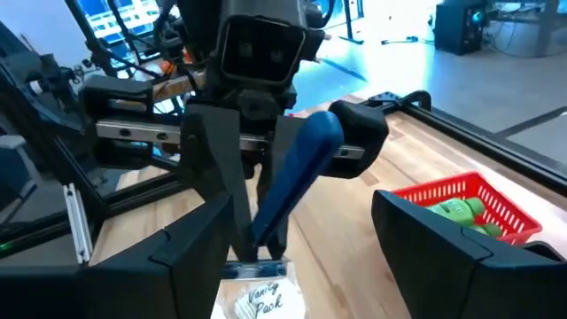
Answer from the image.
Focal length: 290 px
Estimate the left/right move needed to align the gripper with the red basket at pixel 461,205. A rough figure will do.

Looks like 22 cm right.

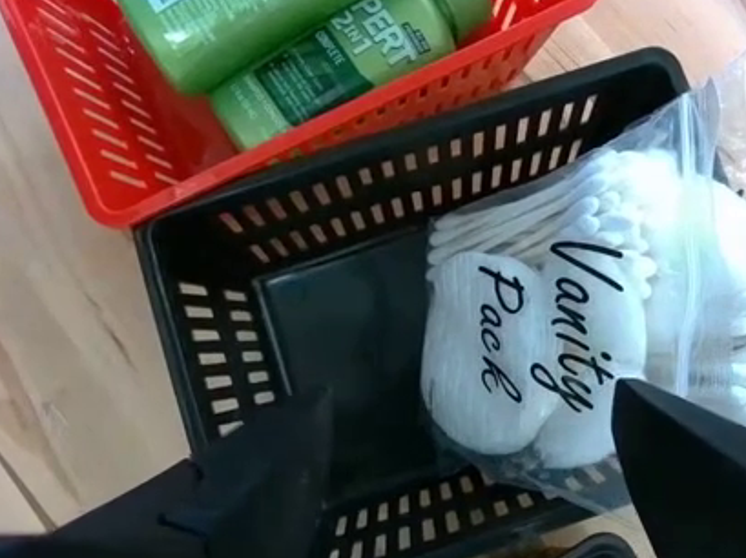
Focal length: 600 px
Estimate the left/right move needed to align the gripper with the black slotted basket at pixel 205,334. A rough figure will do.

Looks like 8 cm left.

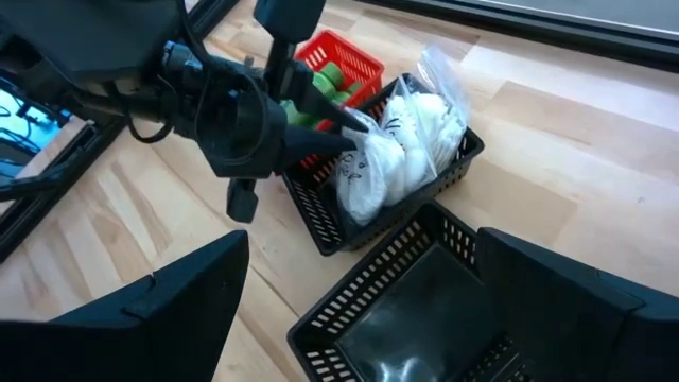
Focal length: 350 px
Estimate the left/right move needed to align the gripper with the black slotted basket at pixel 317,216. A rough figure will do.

Looks like 3 cm left.

